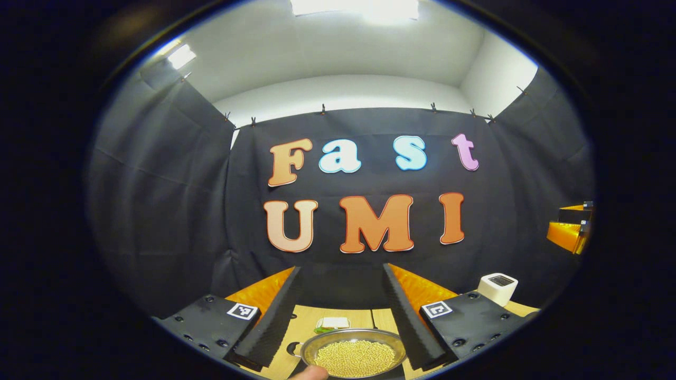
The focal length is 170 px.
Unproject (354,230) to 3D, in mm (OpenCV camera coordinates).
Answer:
(64, 173, 621)

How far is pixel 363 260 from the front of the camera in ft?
1.97

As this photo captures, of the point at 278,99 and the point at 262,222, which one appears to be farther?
the point at 278,99

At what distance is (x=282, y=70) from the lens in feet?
5.39

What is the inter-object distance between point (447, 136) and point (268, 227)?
3.197ft

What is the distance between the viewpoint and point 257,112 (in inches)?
64.74

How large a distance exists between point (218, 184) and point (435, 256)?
3.645 feet

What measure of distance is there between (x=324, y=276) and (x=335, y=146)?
2.079 ft

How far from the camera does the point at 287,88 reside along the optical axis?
1719mm

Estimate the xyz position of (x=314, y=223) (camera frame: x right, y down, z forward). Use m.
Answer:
(-0.092, 0.148, 0.654)

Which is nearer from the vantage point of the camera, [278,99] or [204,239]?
[204,239]

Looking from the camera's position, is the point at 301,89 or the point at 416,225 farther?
the point at 301,89

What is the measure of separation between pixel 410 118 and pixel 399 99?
1.17m

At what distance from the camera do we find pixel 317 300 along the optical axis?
59.2 centimetres

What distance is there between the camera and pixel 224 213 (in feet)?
2.32

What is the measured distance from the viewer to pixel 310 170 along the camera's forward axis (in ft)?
2.32

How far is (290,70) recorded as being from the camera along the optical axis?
65.19 inches

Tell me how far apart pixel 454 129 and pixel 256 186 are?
1.07 metres

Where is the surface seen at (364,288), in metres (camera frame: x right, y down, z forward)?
(0.111, 0.465, 0.581)

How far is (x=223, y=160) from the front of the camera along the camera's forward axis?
30.97 inches

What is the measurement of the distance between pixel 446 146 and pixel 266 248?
987 mm
